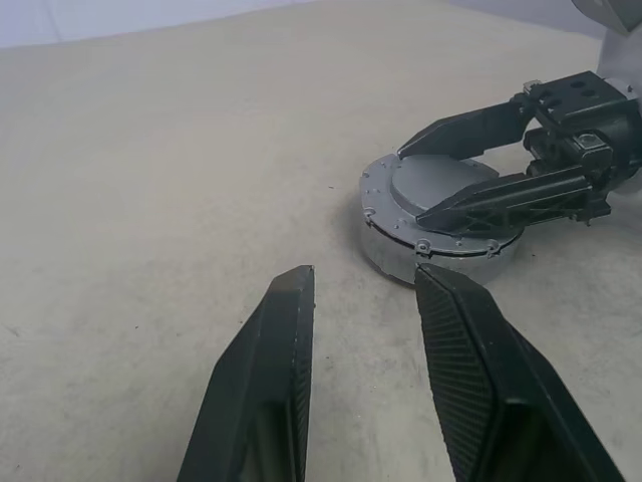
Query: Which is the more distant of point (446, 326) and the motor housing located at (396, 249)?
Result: the motor housing located at (396, 249)
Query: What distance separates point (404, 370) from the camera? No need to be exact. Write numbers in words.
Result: eighteen centimetres
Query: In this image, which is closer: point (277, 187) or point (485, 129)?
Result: point (485, 129)
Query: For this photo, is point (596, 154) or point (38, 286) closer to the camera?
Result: point (596, 154)
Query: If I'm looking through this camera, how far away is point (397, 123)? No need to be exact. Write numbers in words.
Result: thirty-four centimetres
